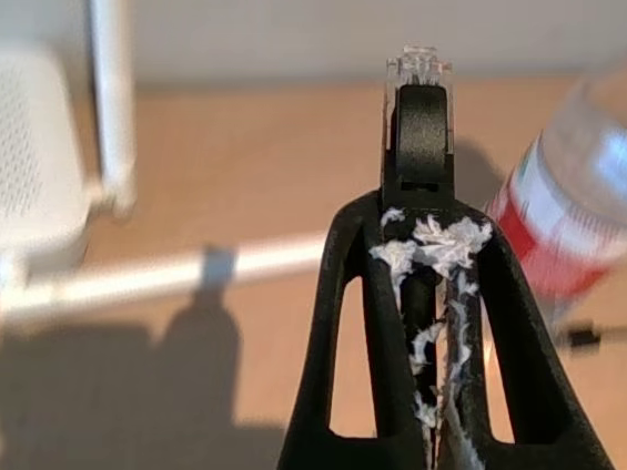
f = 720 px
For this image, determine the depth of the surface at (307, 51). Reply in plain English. Measured from the camera, the surface at (307, 51) is 0.457 m away.
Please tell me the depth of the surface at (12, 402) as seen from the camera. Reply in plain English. The depth of the surface at (12, 402) is 0.323 m.
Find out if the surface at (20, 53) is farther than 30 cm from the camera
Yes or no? yes
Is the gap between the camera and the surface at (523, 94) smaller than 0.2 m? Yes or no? no
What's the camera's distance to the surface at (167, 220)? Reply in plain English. The surface at (167, 220) appears at a camera distance of 0.413 m.
